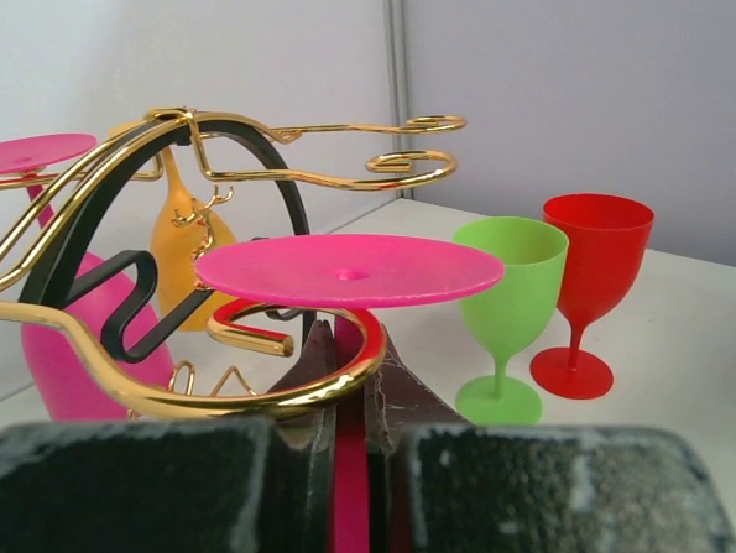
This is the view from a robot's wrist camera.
Question: Say whether point (348,74) is located less than 1000 mm from the camera that shot this. (yes/no)
Answer: yes

Question: Say whether point (609,217) is located less than 200 mm from the camera that shot this. (yes/no)
Answer: no

Question: Say whether point (572,518) is located less than 60 mm from the camera that shot this. (yes/no)
Answer: yes

